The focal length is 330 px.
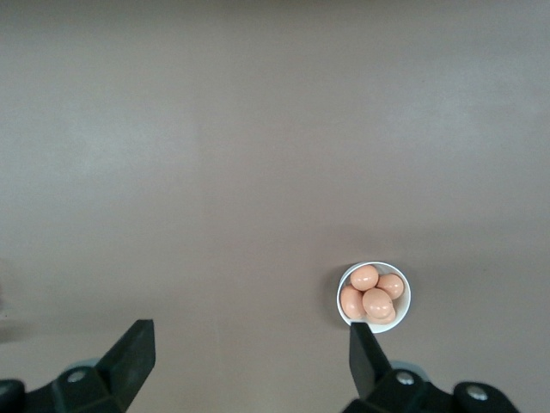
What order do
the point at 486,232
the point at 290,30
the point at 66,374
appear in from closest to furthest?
the point at 66,374 → the point at 290,30 → the point at 486,232

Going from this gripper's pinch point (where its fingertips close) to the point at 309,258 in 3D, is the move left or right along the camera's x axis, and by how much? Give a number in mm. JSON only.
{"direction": "right", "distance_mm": 66}

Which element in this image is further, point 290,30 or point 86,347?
point 86,347

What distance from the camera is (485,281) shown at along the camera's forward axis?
57.3cm

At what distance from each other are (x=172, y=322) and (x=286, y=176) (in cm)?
32.1

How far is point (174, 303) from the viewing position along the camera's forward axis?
0.574 m

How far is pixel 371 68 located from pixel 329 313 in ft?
1.364

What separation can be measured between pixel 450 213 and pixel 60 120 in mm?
667

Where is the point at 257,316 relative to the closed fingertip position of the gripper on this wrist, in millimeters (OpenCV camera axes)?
(-23, 128, 414)

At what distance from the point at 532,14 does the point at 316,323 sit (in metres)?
0.613

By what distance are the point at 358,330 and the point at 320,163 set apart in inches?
17.11

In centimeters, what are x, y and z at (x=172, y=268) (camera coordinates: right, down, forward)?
(-17.9, 10.3, 56.8)

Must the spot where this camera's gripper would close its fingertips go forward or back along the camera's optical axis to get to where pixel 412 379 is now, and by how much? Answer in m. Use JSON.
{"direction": "back", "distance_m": 0.062}

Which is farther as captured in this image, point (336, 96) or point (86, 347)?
point (86, 347)

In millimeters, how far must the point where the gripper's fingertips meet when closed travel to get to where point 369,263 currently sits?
393

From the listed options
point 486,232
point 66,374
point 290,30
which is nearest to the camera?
point 66,374

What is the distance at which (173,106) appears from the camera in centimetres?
53.8

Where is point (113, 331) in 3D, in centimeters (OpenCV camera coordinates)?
(-28.7, 21.7, 57.9)

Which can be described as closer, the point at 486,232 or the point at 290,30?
the point at 290,30

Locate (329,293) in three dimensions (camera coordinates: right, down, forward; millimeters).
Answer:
(91, 148, 574)

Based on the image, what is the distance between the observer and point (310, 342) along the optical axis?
58.4 cm

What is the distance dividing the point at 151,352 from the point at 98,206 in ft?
1.584

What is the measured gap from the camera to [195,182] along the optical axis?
55.2 centimetres

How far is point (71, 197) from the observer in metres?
0.554

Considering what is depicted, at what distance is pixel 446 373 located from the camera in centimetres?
59.0

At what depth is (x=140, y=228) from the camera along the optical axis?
56.0 centimetres

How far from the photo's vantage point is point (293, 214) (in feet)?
1.834
